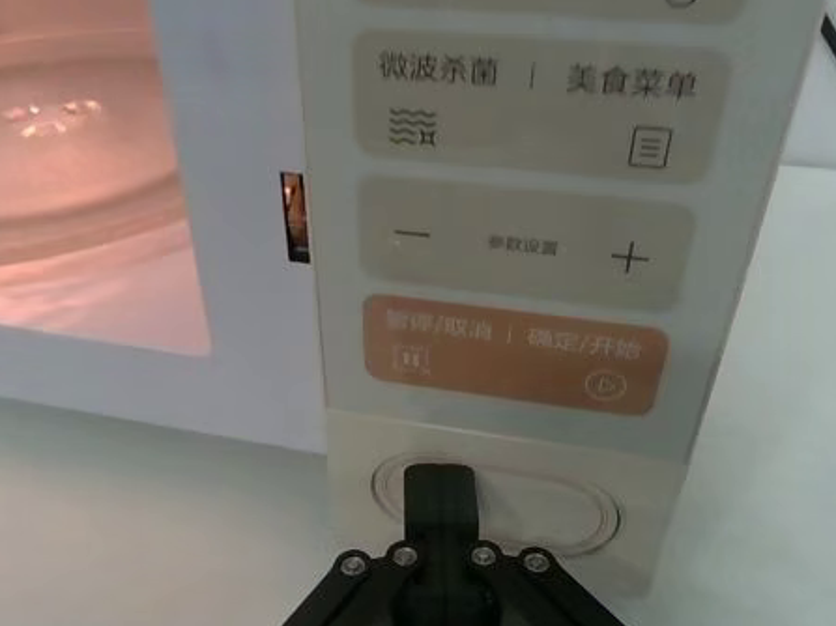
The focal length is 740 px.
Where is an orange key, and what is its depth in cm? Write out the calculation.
Position in the image: (515, 355)
Edges: (363, 336), (660, 373)
Apparent span = √((660 − 363)² + (373 − 336)²) = 299 px
True span ≈ 5.9 cm
Distance = focal length × true span / apparent span = 740 × 5.9 / 299 = 14.6 cm
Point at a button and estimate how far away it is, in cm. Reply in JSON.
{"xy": [569, 509], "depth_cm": 16.6}
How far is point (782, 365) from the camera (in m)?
0.278
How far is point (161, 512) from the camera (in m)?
0.221
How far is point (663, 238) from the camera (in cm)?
12.6
